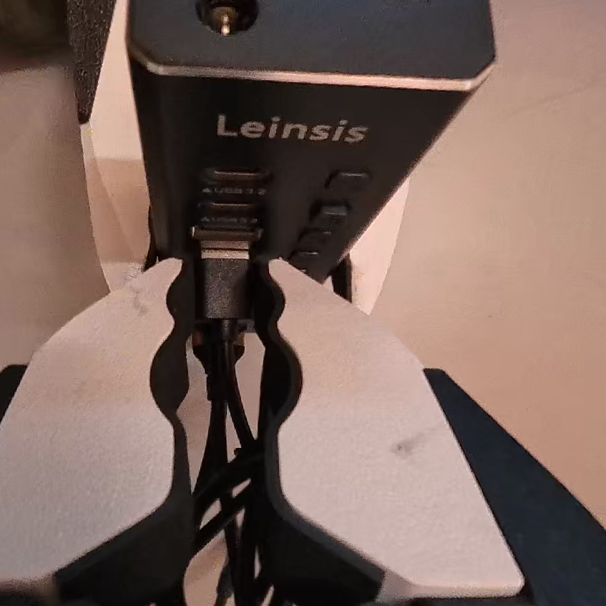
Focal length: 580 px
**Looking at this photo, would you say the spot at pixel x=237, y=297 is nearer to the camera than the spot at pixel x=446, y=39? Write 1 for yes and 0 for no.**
0

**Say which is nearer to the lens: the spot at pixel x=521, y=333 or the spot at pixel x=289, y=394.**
Pretty sure it's the spot at pixel x=289, y=394.

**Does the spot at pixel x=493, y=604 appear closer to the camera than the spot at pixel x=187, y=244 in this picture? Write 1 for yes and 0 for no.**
1

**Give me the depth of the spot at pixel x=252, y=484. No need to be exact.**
5 inches, roughly.

